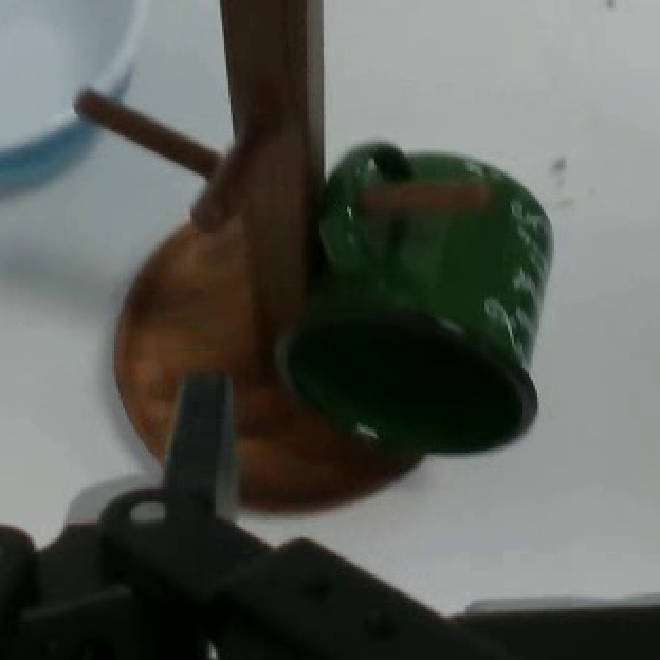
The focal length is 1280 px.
To grasp the green mug, what opening width is needed?
A) 2.4 cm
B) 1.4 cm
C) 4.3 cm
D) 7.7 cm
=> D
Determine the length of the green mug.
A) 24.6 cm
B) 11.2 cm
=> B
How far is the wooden mug tree from where the picture was taken?
A) 96.5 cm
B) 56.0 cm
C) 166.3 cm
D) 32.5 cm
=> B
